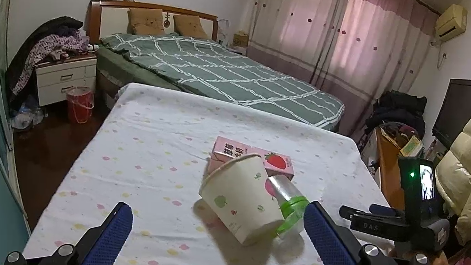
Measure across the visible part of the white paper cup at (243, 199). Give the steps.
True span ≈ 8.8 cm
Edges: (223, 164), (264, 234)
Apparent span = √((264 - 223)² + (234 - 164)²) = 81 px
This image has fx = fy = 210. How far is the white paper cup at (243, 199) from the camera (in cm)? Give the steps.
Distance from the camera = focal length × true span / apparent span = 210 × 8.8 / 81 = 22.8 cm
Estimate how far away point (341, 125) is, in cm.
266.5
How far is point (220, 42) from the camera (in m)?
3.236
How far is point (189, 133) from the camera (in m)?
0.392
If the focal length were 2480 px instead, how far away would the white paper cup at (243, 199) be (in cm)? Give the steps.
Distance from the camera = focal length × true span / apparent span = 2480 × 8.8 / 81 = 269.4 cm
